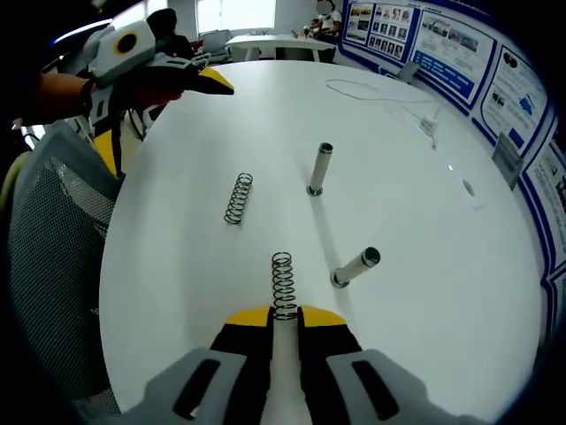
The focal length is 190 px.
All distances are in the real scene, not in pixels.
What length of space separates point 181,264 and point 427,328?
24.0cm

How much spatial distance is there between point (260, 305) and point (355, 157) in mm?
205

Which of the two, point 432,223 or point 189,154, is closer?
point 432,223

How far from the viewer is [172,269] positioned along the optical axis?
13.7 cm

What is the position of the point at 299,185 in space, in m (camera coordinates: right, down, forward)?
(0.014, -0.034, 0.192)

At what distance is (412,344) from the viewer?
112 millimetres

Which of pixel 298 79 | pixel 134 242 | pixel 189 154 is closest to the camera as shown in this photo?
pixel 134 242

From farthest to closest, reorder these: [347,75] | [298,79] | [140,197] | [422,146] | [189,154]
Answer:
[347,75]
[298,79]
[422,146]
[189,154]
[140,197]

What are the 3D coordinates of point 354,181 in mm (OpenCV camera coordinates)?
(78, -41, 201)

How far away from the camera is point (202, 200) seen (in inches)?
6.89

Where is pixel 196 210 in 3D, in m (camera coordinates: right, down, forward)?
(-0.088, -0.008, 0.169)

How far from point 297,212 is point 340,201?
4.7 cm

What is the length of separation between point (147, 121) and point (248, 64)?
0.663 m

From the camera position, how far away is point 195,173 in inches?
7.59

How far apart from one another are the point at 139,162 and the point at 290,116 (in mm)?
245

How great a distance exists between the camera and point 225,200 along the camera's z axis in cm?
17.6

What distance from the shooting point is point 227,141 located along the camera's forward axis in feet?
0.738

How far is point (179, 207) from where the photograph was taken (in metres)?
0.169

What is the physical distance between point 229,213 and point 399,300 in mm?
178

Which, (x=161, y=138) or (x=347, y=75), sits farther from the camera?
(x=347, y=75)

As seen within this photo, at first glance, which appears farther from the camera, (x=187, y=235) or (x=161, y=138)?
(x=161, y=138)

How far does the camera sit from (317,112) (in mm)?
282

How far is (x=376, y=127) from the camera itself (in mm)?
277
